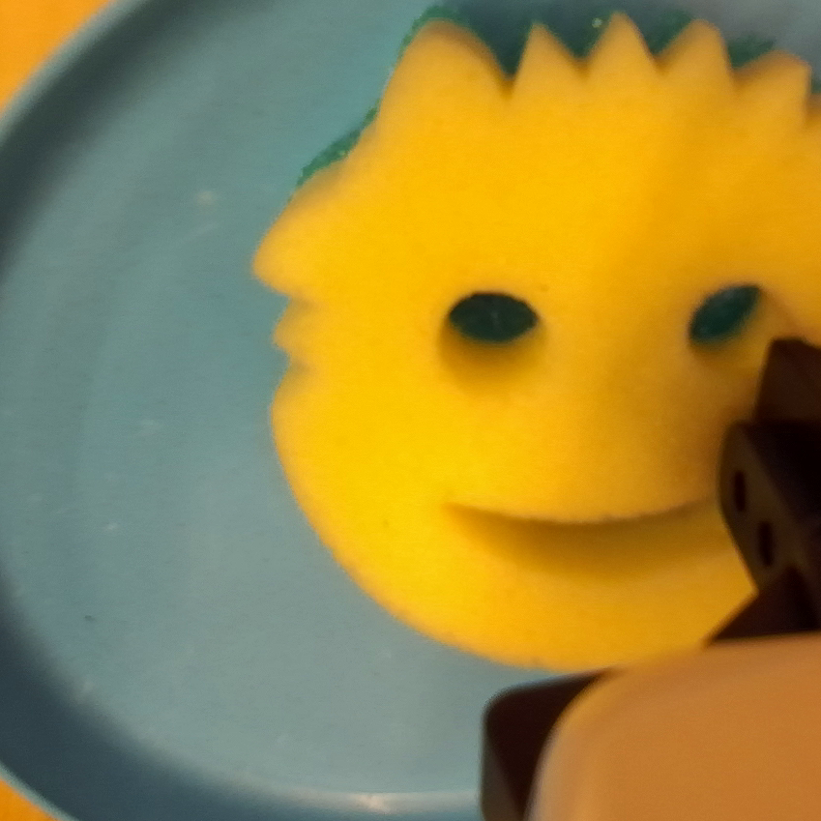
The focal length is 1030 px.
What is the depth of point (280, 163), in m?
0.17
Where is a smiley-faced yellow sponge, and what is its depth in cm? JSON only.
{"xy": [542, 402], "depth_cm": 14.8}
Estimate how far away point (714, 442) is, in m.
0.15
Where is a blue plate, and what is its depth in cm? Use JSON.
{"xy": [99, 440], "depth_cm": 19.3}
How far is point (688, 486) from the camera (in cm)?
15.8
